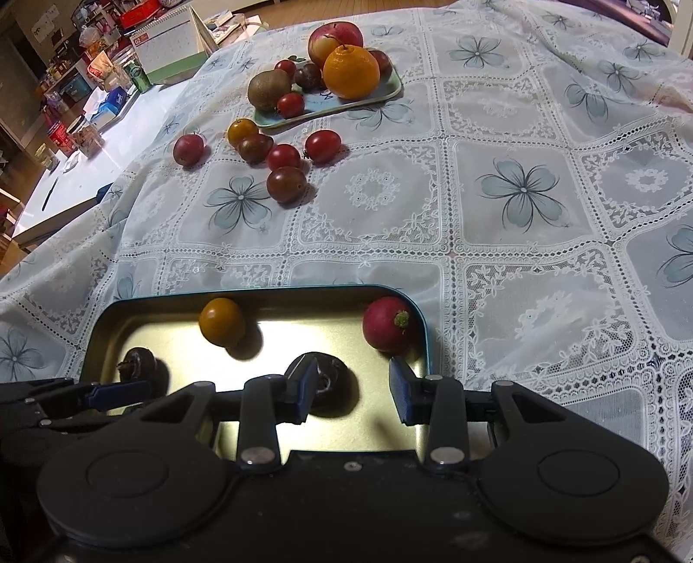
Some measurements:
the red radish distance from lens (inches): 8.0
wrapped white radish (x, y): Can't see any wrapped white radish.
